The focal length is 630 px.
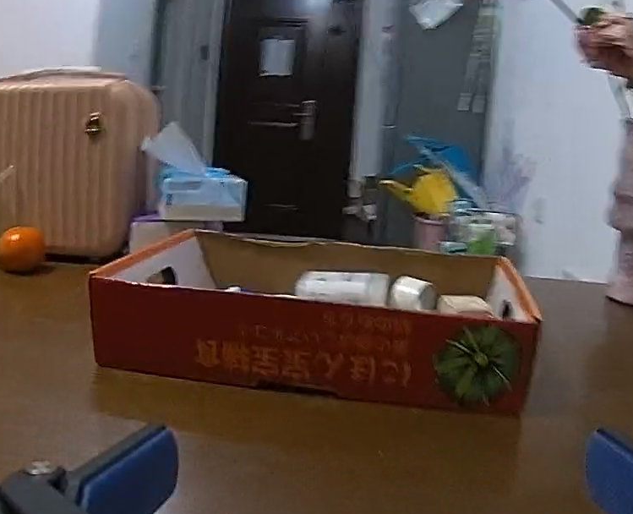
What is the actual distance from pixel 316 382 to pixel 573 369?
0.231 m

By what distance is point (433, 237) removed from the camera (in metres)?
2.816

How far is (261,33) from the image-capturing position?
4.847 m

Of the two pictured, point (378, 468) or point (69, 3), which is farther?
point (69, 3)

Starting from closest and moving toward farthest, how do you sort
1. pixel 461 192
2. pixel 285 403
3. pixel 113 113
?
pixel 285 403 → pixel 113 113 → pixel 461 192

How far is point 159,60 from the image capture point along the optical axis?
391.6 cm

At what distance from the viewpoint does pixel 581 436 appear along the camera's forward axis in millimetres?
377

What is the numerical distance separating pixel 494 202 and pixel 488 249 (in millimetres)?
683

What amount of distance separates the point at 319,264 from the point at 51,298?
0.936 feet

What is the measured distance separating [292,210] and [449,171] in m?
2.490

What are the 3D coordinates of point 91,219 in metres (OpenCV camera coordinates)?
(-0.289, -0.049, 0.771)

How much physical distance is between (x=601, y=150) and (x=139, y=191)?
4.013 ft

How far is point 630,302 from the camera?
0.727 metres

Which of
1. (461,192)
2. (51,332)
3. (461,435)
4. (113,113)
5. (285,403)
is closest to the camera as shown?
(461,435)

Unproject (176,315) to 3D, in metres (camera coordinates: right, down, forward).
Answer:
(-0.099, 0.040, 0.434)

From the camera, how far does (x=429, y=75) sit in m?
3.154

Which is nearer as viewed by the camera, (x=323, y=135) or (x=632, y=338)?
(x=632, y=338)

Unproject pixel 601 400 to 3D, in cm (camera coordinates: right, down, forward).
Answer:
(21.7, 11.0, 43.9)

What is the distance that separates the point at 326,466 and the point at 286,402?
8.3cm

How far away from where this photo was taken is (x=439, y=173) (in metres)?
2.887

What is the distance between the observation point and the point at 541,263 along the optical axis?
1.977 metres

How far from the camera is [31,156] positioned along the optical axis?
75.7 centimetres
